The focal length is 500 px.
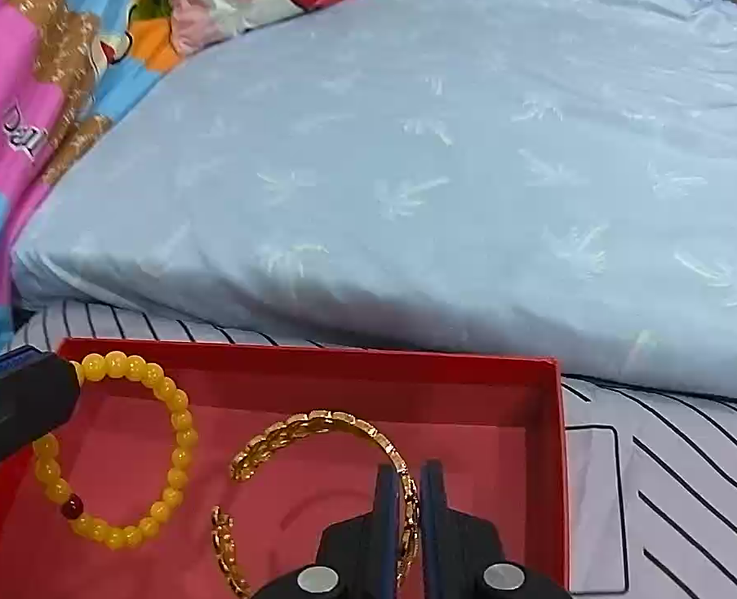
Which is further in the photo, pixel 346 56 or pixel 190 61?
pixel 190 61

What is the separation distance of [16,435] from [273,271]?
0.602 feet

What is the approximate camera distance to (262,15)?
2.139ft

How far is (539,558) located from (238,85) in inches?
19.46

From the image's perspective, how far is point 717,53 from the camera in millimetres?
488

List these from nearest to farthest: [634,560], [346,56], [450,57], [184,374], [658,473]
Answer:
[634,560]
[658,473]
[184,374]
[450,57]
[346,56]

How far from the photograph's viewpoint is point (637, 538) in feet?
0.541

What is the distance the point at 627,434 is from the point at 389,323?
0.123 metres

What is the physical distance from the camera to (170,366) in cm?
22.5

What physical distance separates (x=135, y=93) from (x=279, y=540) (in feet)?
1.752

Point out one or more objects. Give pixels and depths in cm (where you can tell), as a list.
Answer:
- red tray (551, 445)
- striped pale sheet (734, 543): 15.1 cm
- gold chain bangle (310, 428)

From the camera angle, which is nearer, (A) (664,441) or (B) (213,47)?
(A) (664,441)

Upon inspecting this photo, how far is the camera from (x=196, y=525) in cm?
19.9

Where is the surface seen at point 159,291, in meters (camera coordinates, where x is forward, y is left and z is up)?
(0.294, 0.129, 0.007)

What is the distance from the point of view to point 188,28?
61.0 centimetres

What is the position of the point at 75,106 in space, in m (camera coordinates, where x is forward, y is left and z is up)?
(0.436, 0.306, 0.207)

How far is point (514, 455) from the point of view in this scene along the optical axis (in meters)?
0.200

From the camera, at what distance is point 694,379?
19.8 cm
